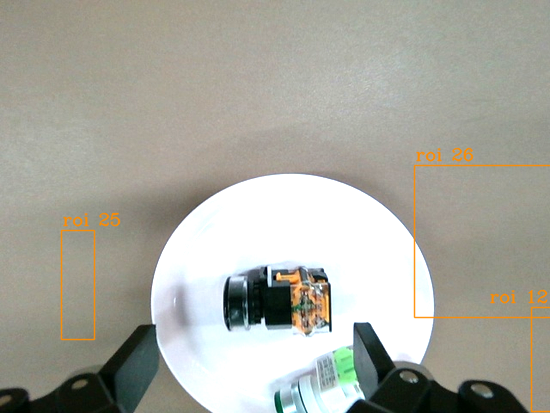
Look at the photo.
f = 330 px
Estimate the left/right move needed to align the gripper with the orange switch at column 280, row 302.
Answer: Something like 1.4 centimeters right.
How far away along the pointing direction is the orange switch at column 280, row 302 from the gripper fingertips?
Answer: 4.3 centimeters ahead.
